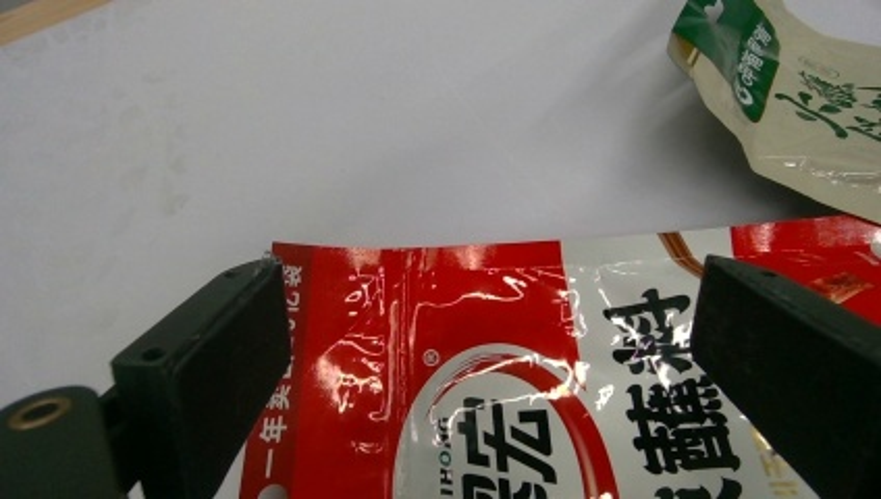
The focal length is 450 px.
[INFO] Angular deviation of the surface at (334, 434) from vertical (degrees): 87
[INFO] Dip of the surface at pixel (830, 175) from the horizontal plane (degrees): 6
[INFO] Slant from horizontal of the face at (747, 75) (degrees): 27
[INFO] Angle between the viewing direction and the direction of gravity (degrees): 30
